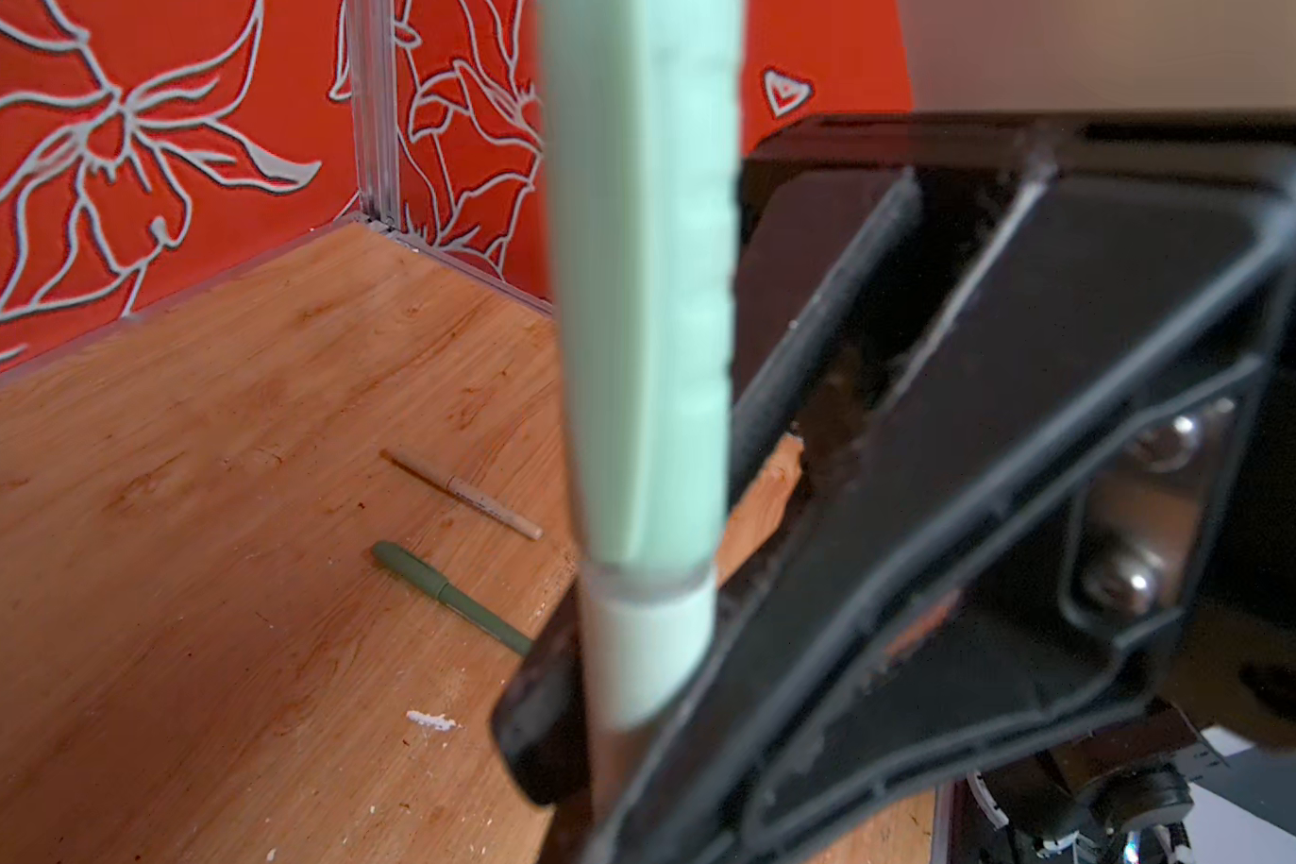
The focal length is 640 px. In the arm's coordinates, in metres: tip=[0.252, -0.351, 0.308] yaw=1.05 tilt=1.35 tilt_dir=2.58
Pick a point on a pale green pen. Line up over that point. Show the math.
Pale green pen: pixel (647, 651)
Going straight down, the gripper lands at: (629, 777)
Error right in the picture ≈ -0.008 m, after correcting for the viewing angle (in raw pixels, the point is right of the landing spot)
Error up in the picture ≈ -0.012 m, after correcting for the viewing angle (in raw pixels, the point is above the landing spot)
Picture right, in the arm's axes = (cos(yaw), sin(yaw)) = (cos(1.05), sin(1.05)) = (0.498, 0.867)
Picture up, in the arm's axes = (-sin(yaw), cos(yaw)) = (-0.867, 0.498)
Move = error right × picture right + error up × picture up = -0.008 × (0.498, 0.867) + (-0.012) × (-0.867, 0.498) = (0.006, -0.013) m
New position = tip + move = (0.252, -0.351) + (0.006, -0.013) = (0.258, -0.364) m
Distance to move = √(0.006² + (-0.013)²) = 0.014 m
Lined up before the move (within 0.02 m)? 0.014 < 0.02, so yes
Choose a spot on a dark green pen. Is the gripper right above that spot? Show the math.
Dark green pen: pixel (448, 596)
Going straight down, the gripper lands at: (629, 777)
Error right in the picture ≈ -0.070 m
Error up in the picture ≈ 0.215 m
Picture right, in the arm's axes = (cos(yaw), sin(yaw)) = (cos(1.05), sin(1.05)) = (0.498, 0.867)
Picture up, in the arm's axes = (-sin(yaw), cos(yaw)) = (-0.867, 0.498)
Move = error right × picture right + error up × picture up = -0.070 × (0.498, 0.867) + 0.215 × (-0.867, 0.498) = (-0.221, 0.046) m
New position = tip + move = (0.252, -0.351) + (-0.221, 0.046) = (0.031, -0.305) m
Distance to move = √((-0.221)² + 0.046²) = 0.226 m
Lined up (within 0.02 m)? 0.226 ≥ 0.02, so no
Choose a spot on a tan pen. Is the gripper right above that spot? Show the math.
Tan pen: pixel (465, 495)
Going straight down, the gripper lands at: (629, 777)
Error right in the picture ≈ -0.074 m
Error up in the picture ≈ 0.296 m
Picture right, in the arm's axes = (cos(yaw), sin(yaw)) = (cos(1.05), sin(1.05)) = (0.498, 0.867)
Picture up, in the arm's axes = (-sin(yaw), cos(yaw)) = (-0.867, 0.498)
Move = error right × picture right + error up × picture up = -0.074 × (0.498, 0.867) + 0.296 × (-0.867, 0.498) = (-0.293, 0.083) m
New position = tip + move = (0.252, -0.351) + (-0.293, 0.083) = (-0.041, -0.268) m
Distance to move = √((-0.293)² + 0.083²) = 0.305 m
Lined up (within 0.02 m)? 0.305 ≥ 0.02, so no
